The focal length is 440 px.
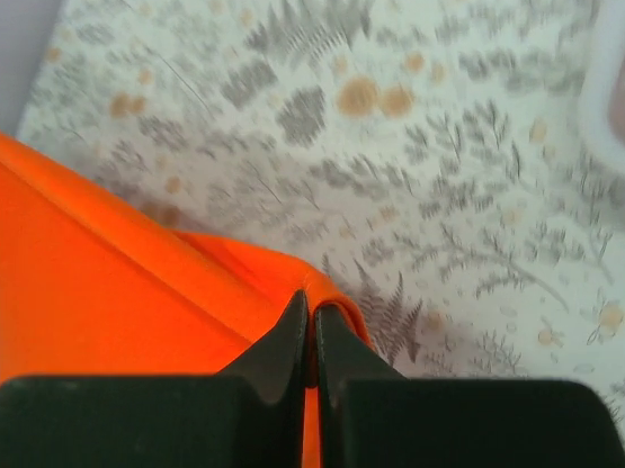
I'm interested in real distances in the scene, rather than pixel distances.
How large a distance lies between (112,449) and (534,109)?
37.0 cm

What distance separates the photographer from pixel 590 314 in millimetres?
290

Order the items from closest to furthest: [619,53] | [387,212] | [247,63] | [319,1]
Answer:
[619,53], [387,212], [319,1], [247,63]

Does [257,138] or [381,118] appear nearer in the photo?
[381,118]

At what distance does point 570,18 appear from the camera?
1.091 feet

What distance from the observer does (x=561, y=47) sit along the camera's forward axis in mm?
332

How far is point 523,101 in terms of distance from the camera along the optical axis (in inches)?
13.32

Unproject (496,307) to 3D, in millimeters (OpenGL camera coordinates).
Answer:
(134, -54, -320)

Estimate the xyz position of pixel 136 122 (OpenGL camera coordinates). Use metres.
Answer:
(-0.226, 0.144, -0.572)

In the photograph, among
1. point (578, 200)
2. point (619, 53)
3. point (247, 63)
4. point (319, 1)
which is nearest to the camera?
point (619, 53)

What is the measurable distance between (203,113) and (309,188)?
0.182 meters

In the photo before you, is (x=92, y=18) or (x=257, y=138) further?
(x=92, y=18)

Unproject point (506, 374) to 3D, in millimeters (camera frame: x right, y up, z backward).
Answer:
(137, -99, -308)

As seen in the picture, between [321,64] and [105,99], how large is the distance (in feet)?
1.137

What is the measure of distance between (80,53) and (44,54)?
4.41 inches

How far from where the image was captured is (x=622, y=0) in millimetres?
222

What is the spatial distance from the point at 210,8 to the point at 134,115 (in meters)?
0.165

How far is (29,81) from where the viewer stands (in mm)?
756

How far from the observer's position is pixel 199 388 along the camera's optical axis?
33 mm

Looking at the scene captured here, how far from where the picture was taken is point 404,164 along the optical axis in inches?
14.86

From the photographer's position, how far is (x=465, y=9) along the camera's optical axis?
0.377 m

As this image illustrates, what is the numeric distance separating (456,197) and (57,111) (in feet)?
2.032

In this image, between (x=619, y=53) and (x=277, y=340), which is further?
(x=619, y=53)
